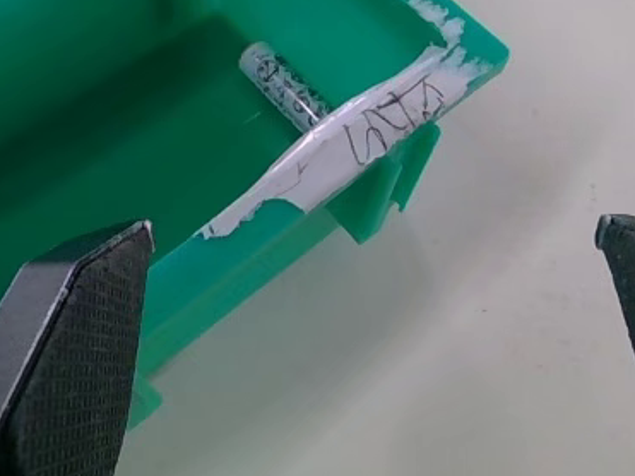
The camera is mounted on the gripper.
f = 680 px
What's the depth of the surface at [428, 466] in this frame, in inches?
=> 7.9 in
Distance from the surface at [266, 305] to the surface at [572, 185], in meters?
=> 0.115 m
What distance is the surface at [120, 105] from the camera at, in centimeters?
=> 23.7 cm
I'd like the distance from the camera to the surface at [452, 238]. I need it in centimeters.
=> 22.8 cm
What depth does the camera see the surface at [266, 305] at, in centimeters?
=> 21.4 cm
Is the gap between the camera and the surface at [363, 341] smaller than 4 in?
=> no
